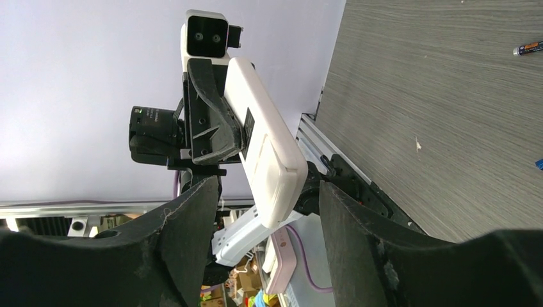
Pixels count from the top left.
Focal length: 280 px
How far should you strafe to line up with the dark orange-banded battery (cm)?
25.2 centimeters to the right.
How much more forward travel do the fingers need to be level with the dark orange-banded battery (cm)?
17.0 centimeters.
